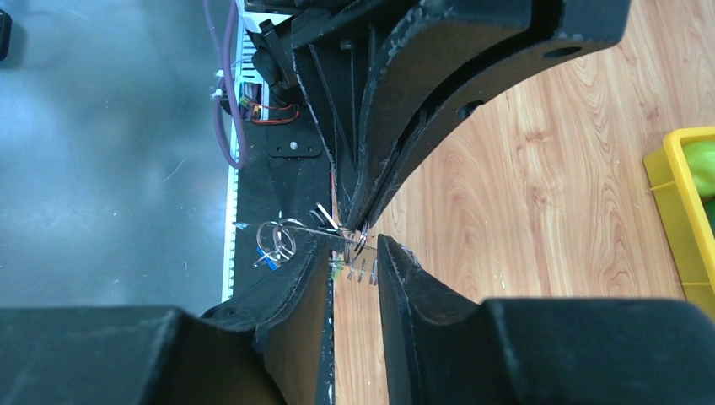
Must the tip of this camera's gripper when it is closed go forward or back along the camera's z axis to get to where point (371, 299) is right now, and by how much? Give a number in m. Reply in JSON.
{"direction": "forward", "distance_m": 0.288}

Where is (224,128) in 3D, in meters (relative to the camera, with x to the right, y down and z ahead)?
(-0.171, -0.095, 0.478)

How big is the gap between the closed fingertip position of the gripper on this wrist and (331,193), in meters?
0.321

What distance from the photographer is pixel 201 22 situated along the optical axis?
518 millimetres

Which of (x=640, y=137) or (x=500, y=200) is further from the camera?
(x=640, y=137)

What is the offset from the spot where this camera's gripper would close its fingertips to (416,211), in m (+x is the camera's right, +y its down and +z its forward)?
(0.086, -0.004, 0.316)

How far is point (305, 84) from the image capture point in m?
0.144

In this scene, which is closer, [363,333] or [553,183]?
[363,333]

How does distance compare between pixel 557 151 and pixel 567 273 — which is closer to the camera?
pixel 567 273

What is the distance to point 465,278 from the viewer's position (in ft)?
1.468

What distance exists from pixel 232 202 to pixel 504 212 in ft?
1.147

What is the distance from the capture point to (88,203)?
447mm

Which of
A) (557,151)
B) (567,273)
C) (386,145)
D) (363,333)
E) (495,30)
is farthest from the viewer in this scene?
(557,151)

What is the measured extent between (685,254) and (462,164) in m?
0.292

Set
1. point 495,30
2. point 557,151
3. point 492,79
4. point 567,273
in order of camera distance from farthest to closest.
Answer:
point 557,151, point 567,273, point 492,79, point 495,30

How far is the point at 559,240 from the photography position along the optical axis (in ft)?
1.524

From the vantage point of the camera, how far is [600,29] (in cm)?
7.2

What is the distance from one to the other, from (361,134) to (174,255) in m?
0.402

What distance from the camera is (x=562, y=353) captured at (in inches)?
1.22

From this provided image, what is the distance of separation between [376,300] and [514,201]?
22.3cm

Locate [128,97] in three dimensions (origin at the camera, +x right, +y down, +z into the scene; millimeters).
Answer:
(-304, -139, 484)

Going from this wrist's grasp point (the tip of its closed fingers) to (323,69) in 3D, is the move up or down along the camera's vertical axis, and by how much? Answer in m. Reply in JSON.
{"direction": "up", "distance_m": 0.064}

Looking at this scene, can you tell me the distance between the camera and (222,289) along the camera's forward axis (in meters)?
0.429

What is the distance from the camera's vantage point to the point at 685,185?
0.423 m

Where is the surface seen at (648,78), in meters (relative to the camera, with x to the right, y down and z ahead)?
(0.436, -0.181, 0.529)

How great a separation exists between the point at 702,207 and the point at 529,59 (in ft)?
1.629

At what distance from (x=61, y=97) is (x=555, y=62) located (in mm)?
601
